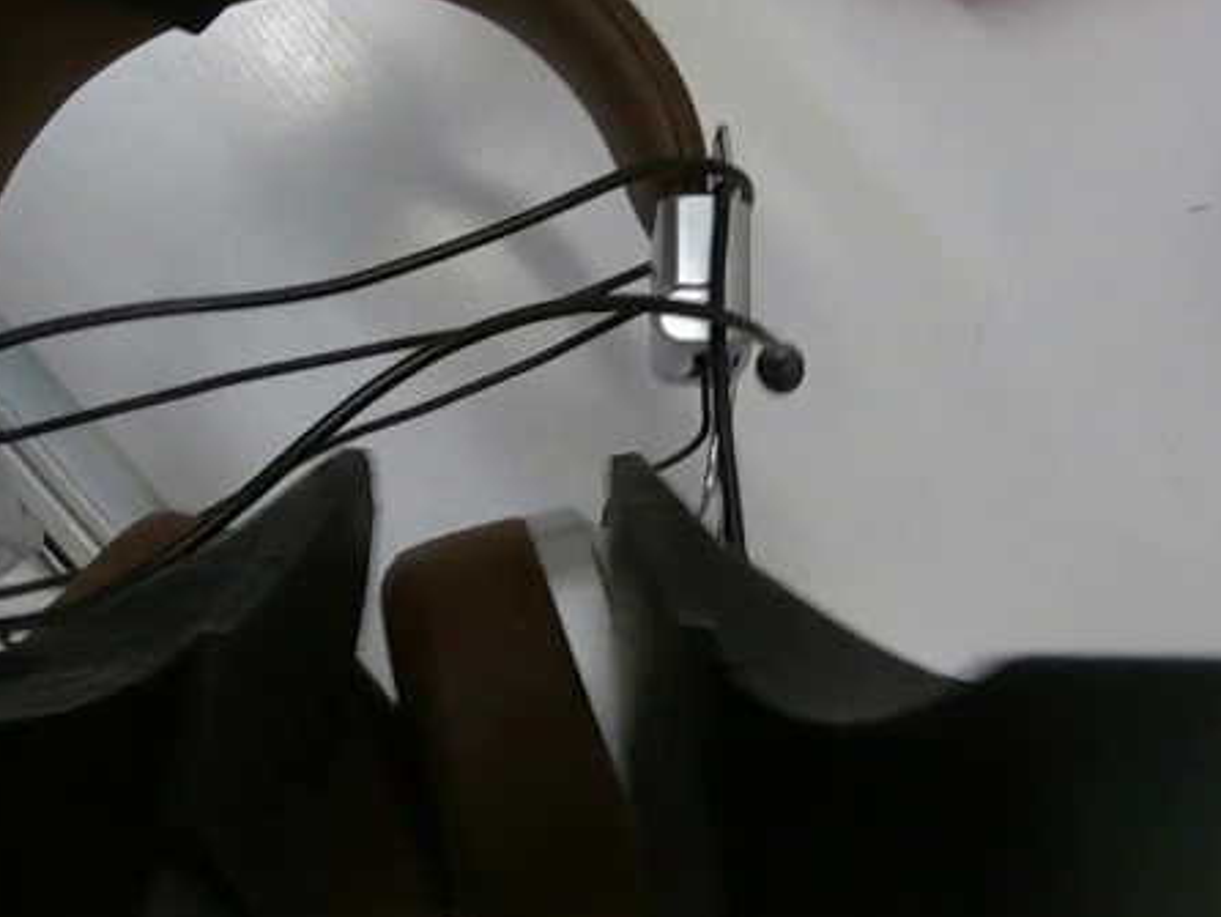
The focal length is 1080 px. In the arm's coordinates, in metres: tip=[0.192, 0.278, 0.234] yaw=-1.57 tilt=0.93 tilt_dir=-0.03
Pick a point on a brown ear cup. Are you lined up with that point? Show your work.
Brown ear cup: pixel (537, 836)
Spot straight below the gripper: (494, 434)
Error right in the picture ≈ 0.006 m
Error up in the picture ≈ -0.037 m
Picture right, in the arm's axes = (cos(yaw), sin(yaw)) = (cos(-1.57), sin(-1.57)) = (0.001, -1.000)
Picture up, in the arm's axes = (-sin(yaw), cos(yaw)) = (1.000, 0.001)
Move = error right × picture right + error up × picture up = 0.006 × (0.001, -1.000) + (-0.037) × (1.000, 0.001) = (-0.037, -0.006) m
Goal = tip + move = (0.192, 0.278) + (-0.037, -0.006) = (0.155, 0.272) m
Distance to move = √((-0.037)² + (-0.006)²) = 0.037 m
Lined up (within 0.02 m)? 0.037 ≥ 0.02, so no
